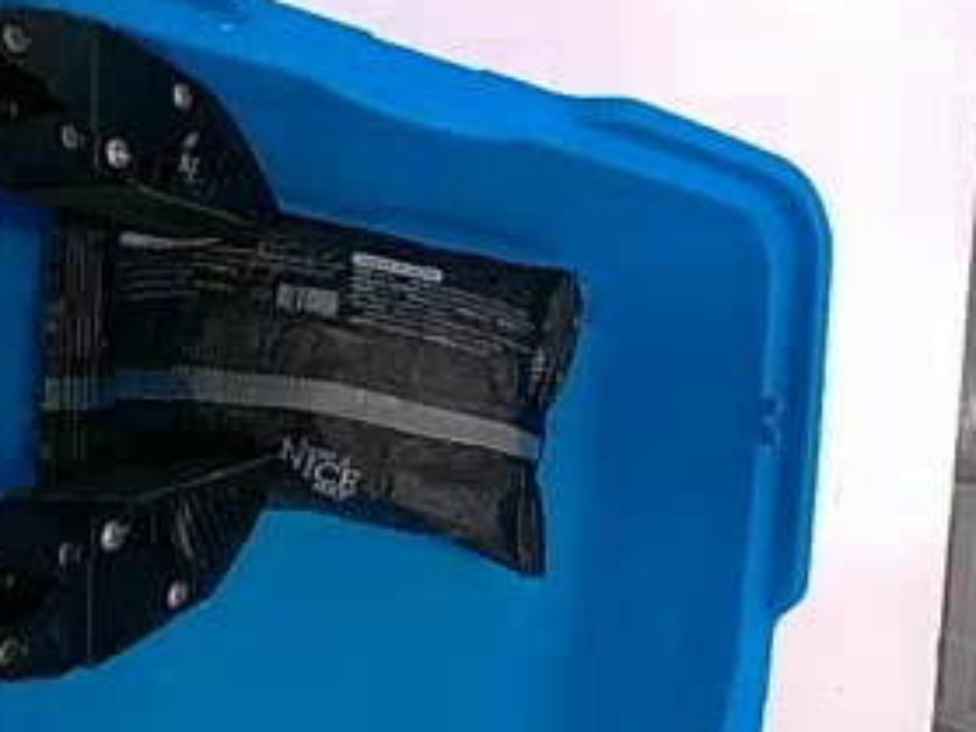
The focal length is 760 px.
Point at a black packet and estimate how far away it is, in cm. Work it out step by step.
Pixel: (348, 355)
Edge pixels: (45, 327), (544, 419)
Size in the image = sqrt((544 - 45)^2 + (419 - 327)^2) = 507 px
Real size ≈ 13.2 cm
Depth = focal length * real size / size in the image = 760 * 13.2 / 507 = 19.8 cm
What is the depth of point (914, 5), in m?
0.352
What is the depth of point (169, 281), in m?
0.184
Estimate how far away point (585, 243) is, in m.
0.238
